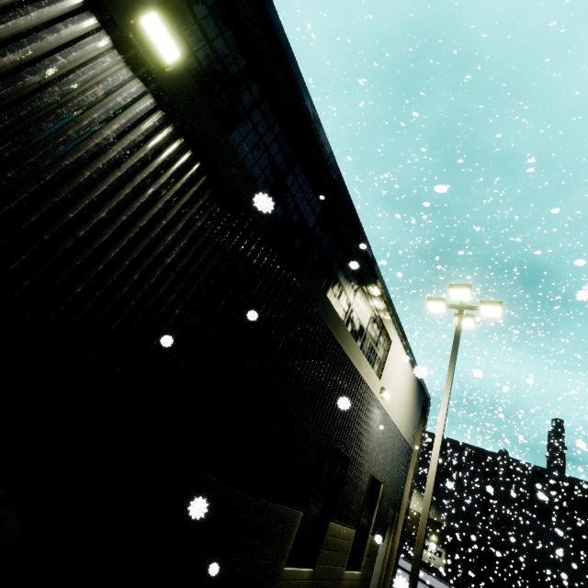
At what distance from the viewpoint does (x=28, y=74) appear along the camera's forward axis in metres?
2.54

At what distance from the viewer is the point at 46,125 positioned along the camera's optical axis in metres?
2.65

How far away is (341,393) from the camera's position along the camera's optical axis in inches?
292

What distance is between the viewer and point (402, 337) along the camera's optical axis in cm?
1073

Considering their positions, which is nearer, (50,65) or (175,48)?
(50,65)

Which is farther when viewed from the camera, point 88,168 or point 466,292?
point 466,292

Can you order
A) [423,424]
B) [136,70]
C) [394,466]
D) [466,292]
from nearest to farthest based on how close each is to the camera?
[136,70]
[466,292]
[394,466]
[423,424]

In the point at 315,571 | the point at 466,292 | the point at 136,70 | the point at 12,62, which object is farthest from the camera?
the point at 466,292

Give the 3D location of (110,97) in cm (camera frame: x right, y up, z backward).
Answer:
(-190, 203, -304)

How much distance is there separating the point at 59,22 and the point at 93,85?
0.50 m

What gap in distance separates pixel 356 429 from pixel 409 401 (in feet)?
16.7

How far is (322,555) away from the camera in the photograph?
7082 millimetres

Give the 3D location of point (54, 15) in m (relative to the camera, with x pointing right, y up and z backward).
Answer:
(-2.16, 2.52, -2.66)

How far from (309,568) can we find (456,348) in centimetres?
764

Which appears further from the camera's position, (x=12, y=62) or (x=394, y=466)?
(x=394, y=466)

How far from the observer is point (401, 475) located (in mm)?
11805

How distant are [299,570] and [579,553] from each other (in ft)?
153

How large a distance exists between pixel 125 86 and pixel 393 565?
51.5ft

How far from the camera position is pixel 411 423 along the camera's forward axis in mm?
12586

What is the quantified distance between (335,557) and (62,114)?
10.3 metres

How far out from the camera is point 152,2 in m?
3.46

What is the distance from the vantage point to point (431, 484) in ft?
26.7

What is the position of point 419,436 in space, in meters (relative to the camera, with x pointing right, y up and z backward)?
(5.66, -6.45, -13.27)
